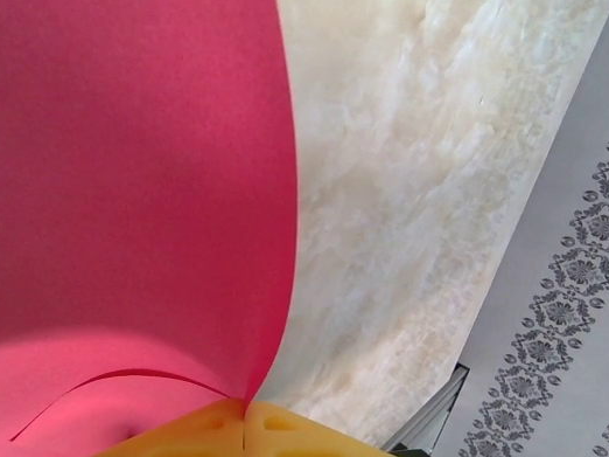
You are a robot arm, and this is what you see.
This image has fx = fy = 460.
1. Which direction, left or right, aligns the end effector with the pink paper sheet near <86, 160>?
The pink paper sheet near <86, 160>? left.
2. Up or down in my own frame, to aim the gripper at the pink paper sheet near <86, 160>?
You'd move up.
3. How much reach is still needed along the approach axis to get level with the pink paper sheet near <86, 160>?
Around 3.8 cm to go.
